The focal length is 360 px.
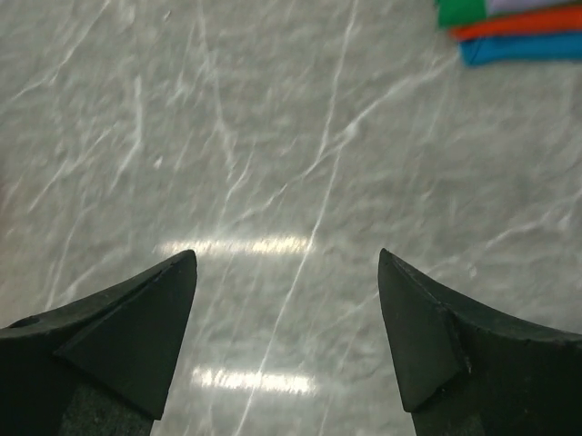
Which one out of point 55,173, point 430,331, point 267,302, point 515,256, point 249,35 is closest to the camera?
point 430,331

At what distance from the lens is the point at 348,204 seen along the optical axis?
1.209 feet

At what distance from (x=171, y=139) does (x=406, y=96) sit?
27.5 centimetres

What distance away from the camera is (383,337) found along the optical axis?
33.9cm

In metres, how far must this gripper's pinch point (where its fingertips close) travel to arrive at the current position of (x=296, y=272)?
0.224

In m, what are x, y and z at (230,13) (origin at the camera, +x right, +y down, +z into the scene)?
(-0.085, -0.255, 0.444)

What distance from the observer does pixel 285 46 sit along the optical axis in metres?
0.418

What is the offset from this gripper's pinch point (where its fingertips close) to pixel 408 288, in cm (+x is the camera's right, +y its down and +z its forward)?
(3.8, 0.3, -4.3)

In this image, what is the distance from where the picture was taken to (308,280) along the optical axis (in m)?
0.365

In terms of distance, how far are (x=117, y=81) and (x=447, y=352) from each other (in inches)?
20.41

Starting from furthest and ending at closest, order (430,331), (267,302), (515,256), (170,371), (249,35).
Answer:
(249,35) → (267,302) → (515,256) → (170,371) → (430,331)

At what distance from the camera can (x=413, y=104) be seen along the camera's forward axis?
0.371 meters

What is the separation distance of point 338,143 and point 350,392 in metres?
0.250

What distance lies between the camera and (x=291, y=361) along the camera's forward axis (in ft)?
1.165

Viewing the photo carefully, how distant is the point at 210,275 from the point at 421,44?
0.338 meters

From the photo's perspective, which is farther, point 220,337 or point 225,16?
point 225,16

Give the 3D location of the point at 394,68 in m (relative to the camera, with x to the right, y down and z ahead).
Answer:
(0.103, -0.159, 0.382)

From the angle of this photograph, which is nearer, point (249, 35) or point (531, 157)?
point (531, 157)

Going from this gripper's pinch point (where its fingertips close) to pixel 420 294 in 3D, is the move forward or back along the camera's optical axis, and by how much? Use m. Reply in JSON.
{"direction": "back", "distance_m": 0.052}

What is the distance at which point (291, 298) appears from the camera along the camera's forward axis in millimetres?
366

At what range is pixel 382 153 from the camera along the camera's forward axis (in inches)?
14.55

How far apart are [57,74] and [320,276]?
1.522 ft

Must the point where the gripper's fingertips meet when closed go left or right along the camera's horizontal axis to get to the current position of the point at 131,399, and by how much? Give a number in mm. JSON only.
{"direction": "left", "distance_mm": 39}

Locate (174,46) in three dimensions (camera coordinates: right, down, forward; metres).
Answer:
(-0.160, -0.218, 0.456)

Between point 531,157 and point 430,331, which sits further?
point 531,157

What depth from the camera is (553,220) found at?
32.3cm

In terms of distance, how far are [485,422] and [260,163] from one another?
0.354 m
